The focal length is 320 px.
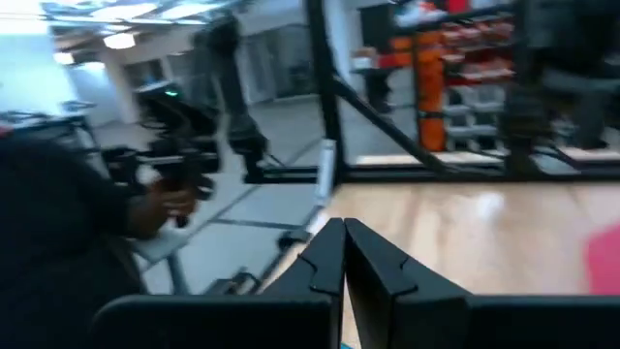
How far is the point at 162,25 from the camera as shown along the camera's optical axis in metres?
4.06

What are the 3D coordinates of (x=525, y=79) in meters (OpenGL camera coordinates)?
(0.266, 0.121, -0.388)

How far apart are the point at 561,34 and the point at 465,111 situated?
199.4 cm

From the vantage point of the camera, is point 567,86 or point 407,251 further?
point 407,251

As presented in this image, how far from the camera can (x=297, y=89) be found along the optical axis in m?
4.61

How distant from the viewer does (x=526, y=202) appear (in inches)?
20.52

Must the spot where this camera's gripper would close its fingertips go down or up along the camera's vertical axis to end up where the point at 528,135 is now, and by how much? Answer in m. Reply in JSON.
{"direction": "up", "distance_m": 0.092}

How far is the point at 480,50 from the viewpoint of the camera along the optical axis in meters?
2.08

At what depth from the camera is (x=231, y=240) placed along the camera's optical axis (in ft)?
7.05

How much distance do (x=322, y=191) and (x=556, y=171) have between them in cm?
43.3

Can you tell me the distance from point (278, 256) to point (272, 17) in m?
4.47

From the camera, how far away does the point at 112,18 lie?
3961mm

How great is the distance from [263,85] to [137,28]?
175.4cm

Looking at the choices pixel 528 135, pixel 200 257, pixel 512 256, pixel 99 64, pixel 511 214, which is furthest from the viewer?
pixel 99 64

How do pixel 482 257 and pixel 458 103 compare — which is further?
pixel 458 103

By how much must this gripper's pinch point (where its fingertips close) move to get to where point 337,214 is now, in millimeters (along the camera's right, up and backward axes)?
(39, -56, -492)

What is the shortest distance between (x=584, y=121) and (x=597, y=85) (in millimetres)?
33

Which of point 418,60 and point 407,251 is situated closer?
point 407,251

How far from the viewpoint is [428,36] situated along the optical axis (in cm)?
230.5

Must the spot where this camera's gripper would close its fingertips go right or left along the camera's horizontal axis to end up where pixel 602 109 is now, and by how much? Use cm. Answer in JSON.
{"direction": "right", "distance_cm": 22.7}

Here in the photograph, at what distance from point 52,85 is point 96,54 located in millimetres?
645

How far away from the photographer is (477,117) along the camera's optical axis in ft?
6.82

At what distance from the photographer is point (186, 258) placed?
2.06 m

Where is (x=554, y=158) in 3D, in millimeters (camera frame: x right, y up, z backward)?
(454, 32, -582)

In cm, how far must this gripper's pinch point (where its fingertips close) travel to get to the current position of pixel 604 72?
36.1

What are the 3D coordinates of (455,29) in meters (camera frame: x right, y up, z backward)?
(1.001, 1.017, -2.170)

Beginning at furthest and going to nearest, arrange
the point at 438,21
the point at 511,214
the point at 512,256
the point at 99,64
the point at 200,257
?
the point at 99,64 > the point at 438,21 > the point at 200,257 > the point at 511,214 > the point at 512,256
